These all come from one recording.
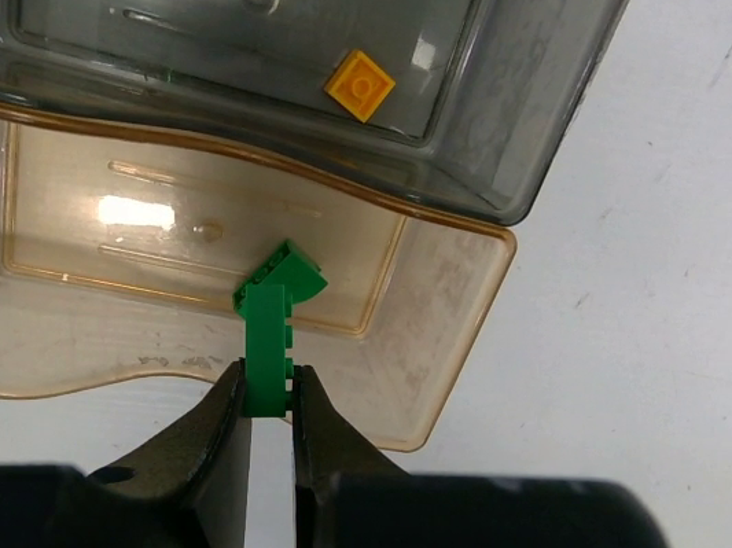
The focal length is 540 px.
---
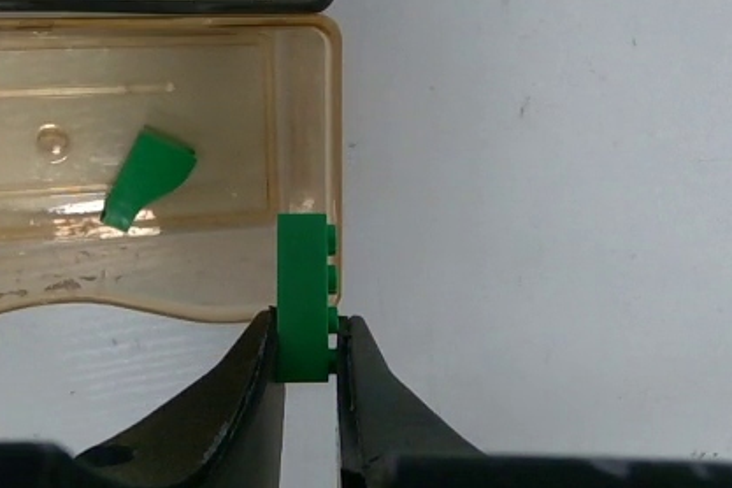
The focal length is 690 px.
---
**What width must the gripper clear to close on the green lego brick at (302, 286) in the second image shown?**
roughly 1.0 centimeters

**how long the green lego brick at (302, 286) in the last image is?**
roughly 3.2 centimeters

